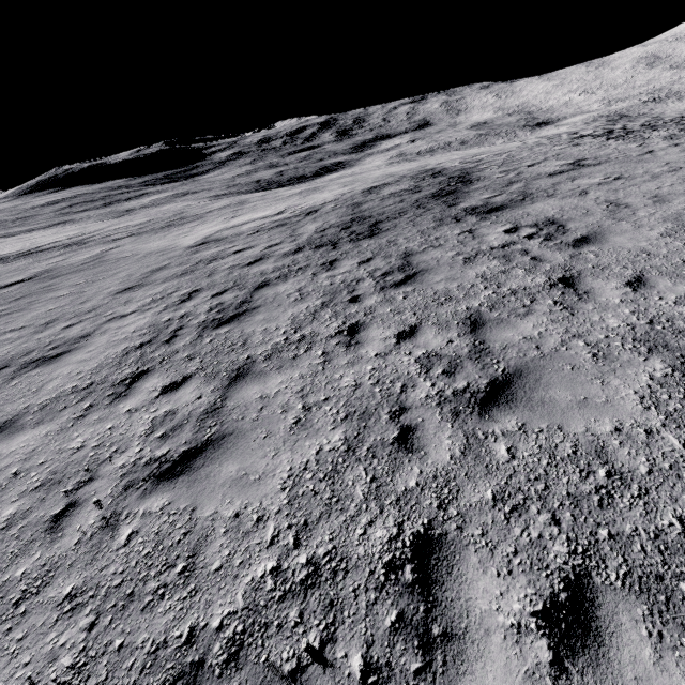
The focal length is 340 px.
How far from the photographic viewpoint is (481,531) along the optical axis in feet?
9.96

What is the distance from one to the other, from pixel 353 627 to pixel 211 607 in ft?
4.06

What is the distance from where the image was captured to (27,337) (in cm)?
920

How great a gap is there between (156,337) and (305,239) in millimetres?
6816

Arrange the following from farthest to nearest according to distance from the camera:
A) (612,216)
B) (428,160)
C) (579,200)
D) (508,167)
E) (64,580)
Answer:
(428,160) → (508,167) → (579,200) → (612,216) → (64,580)

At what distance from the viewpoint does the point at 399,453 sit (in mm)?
3879

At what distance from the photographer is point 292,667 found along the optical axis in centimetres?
249

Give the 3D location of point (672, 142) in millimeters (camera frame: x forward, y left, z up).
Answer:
(16078, -15500, 9371)

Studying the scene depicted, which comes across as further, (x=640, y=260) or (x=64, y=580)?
(x=640, y=260)

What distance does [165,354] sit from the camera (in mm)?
6961

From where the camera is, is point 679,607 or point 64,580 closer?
point 679,607

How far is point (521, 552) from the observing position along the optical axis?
2.84 metres

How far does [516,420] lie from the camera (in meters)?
3.98

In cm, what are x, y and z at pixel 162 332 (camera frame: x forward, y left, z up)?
(794, 418, 24)

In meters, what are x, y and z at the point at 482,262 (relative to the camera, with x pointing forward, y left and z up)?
(7.93, -3.24, 1.85)

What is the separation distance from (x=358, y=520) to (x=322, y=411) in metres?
1.62

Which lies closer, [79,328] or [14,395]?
[14,395]

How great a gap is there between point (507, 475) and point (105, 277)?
14862 millimetres

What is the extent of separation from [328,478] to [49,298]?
13393 millimetres

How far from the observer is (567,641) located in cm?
235

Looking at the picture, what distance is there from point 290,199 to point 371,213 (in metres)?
9.83

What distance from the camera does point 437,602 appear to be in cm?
266

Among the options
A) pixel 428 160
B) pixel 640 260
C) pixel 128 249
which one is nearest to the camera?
pixel 640 260
